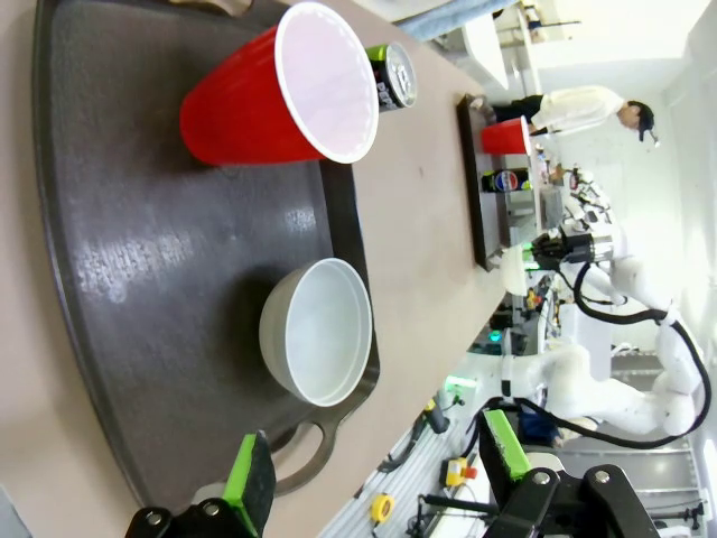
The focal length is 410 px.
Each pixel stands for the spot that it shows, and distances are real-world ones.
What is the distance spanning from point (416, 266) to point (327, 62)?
382 mm

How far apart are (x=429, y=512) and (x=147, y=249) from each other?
1021 mm

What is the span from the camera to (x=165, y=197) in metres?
0.236

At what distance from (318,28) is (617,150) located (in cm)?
482.1

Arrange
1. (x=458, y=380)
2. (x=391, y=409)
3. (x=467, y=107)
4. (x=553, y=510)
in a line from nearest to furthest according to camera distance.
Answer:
(x=553, y=510)
(x=391, y=409)
(x=467, y=107)
(x=458, y=380)

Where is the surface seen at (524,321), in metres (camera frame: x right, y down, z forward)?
(1.077, 0.297, 2.469)

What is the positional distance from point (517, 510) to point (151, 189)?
0.812 ft

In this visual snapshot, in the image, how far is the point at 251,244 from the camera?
0.995ft

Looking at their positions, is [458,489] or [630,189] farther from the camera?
[630,189]

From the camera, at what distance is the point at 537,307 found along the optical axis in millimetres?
2474

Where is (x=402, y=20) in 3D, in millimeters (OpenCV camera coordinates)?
(71, -405, 557)

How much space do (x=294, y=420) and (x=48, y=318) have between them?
227mm

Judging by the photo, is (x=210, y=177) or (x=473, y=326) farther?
(x=473, y=326)

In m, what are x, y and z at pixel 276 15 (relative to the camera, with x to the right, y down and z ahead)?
(-0.072, -0.228, 0.301)

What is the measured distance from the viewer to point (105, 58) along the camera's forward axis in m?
0.188

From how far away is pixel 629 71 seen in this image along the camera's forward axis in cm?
286.4

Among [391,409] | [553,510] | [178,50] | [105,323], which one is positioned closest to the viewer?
[553,510]

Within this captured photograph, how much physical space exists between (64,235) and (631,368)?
4.393 metres

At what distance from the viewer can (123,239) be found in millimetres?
211

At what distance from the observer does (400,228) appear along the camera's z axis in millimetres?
538

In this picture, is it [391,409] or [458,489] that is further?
[458,489]

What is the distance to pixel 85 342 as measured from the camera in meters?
0.188

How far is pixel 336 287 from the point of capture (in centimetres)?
34.6
